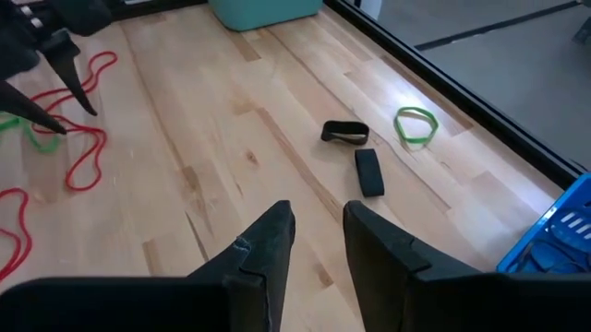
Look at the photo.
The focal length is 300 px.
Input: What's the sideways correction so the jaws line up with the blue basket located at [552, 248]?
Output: My estimate is 22.7 centimeters to the right.
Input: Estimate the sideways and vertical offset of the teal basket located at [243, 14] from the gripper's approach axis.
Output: Move 8.9 centimeters to the left and 10.8 centimeters up.
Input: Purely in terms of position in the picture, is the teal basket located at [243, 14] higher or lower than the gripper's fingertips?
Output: In the picture, the teal basket located at [243, 14] appears higher than the gripper's fingertips.
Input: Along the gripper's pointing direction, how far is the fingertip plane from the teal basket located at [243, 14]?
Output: 41.5 centimeters.
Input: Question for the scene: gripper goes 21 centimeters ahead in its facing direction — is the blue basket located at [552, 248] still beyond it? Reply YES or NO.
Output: NO
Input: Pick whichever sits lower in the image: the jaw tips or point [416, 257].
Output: Point [416, 257] is lower in the image.
